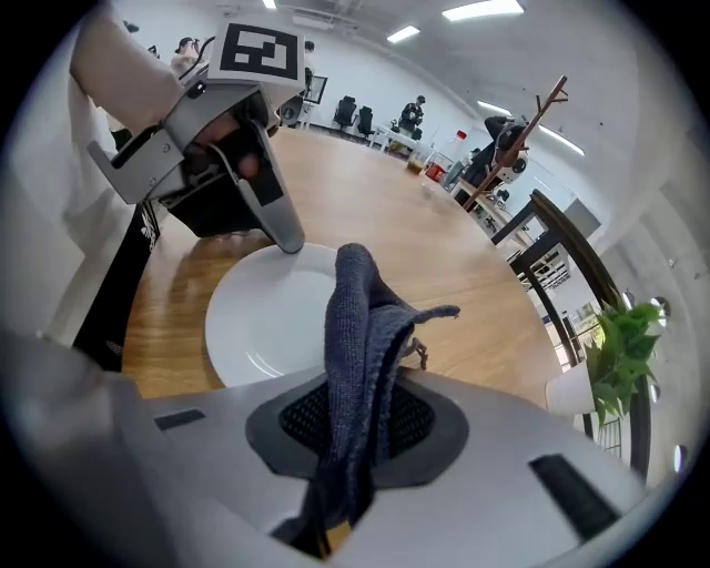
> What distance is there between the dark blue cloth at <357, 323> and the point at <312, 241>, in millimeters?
136 millimeters
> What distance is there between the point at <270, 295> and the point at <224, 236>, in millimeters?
90 millimeters
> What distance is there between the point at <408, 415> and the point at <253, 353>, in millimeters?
106 millimeters
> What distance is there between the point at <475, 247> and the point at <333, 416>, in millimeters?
459 millimeters
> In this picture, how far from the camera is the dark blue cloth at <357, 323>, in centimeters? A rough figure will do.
8 centimeters
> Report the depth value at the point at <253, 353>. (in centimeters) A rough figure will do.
10 centimeters
